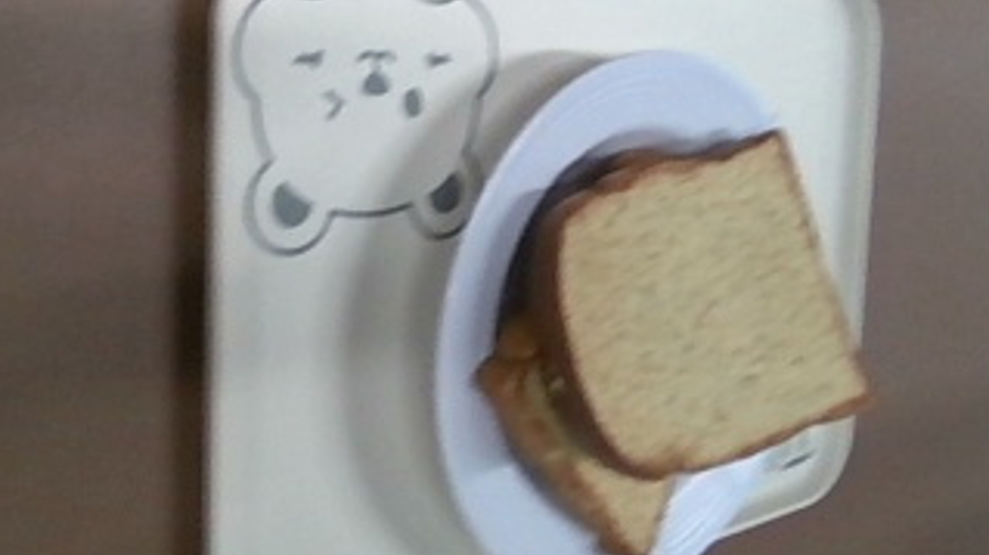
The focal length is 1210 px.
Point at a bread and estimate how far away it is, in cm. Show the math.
Location: (683, 302)
Edges: (633, 166), (730, 457)
Size in the image = √((730 − 633)² + (457 − 166)²) = 307 px
Physical size ≈ 10.9 cm
Distance = focal length × physical size ÷ size in the image = 1210 × 10.9 ÷ 307 = 43.0 cm
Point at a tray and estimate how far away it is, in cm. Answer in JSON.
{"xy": [379, 57], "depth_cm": 42.8}
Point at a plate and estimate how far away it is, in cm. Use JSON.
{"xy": [661, 100], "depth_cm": 47.5}
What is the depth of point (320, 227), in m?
0.420
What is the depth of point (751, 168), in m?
0.471
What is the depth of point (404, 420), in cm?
45.2
